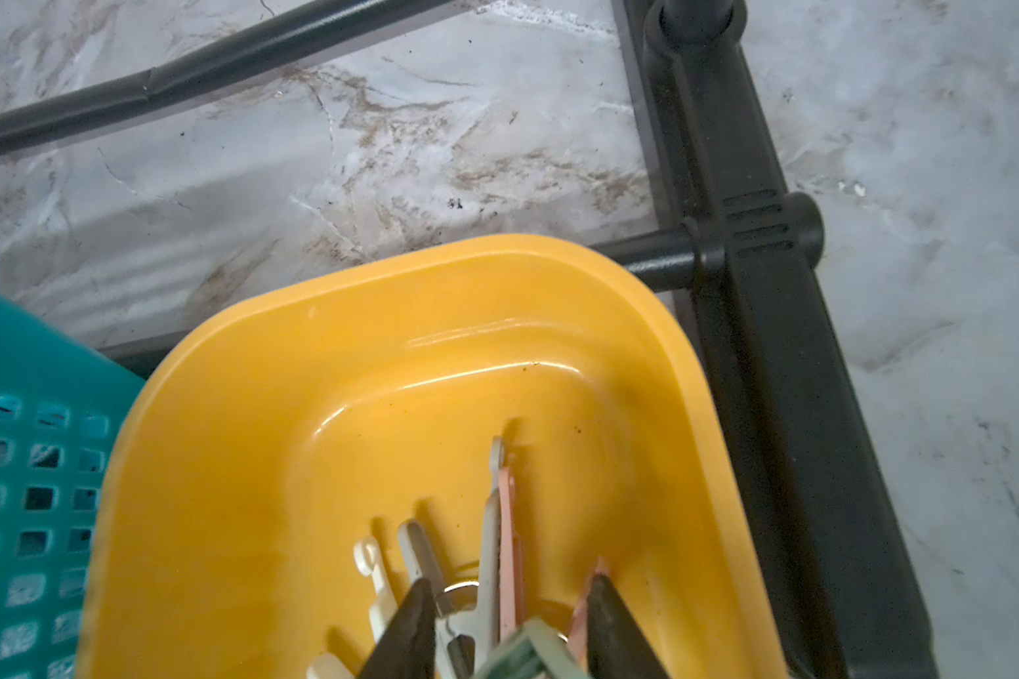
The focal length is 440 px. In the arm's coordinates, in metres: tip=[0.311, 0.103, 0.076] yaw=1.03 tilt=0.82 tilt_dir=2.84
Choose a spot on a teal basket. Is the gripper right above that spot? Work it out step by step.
Teal basket: at (10, 405)
Where the gripper would land: (553, 569)
Gap right in the picture ≈ -0.131 m
Gap up in the picture ≈ 0.040 m
Picture right, in the arm's axes = (cos(yaw), sin(yaw)) = (cos(1.03), sin(1.03)) = (0.515, 0.857)
Picture up, in the arm's axes = (-sin(yaw), cos(yaw)) = (-0.857, 0.515)
Move = gap right × picture right + gap up × picture up = -0.131 × (0.515, 0.857) + 0.040 × (-0.857, 0.515) = (-0.102, -0.092) m
Goal = tip + move = (0.311, 0.103) + (-0.102, -0.092) = (0.209, 0.011) m
Distance to move = √((-0.102)² + (-0.092)²) = 0.137 m
Lined up (within 0.02 m)? 0.137 ≥ 0.02, so no
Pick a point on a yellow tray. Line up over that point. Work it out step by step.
Yellow tray: at (312, 424)
Where the gripper would land: (553, 569)
Gap right in the picture ≈ -0.096 m
Gap up in the picture ≈ 0.046 m
Picture right, in the arm's axes = (cos(yaw), sin(yaw)) = (cos(1.03), sin(1.03)) = (0.515, 0.857)
Picture up, in the arm's axes = (-sin(yaw), cos(yaw)) = (-0.857, 0.515)
Move = gap right × picture right + gap up × picture up = -0.096 × (0.515, 0.857) + 0.046 × (-0.857, 0.515) = (-0.089, -0.059) m
Goal = tip + move = (0.311, 0.103) + (-0.089, -0.059) = (0.222, 0.044) m
Distance to move = √((-0.089)² + (-0.059)²) = 0.107 m
Already lined up (within 0.02 m)? 0.107 ≥ 0.02, so no
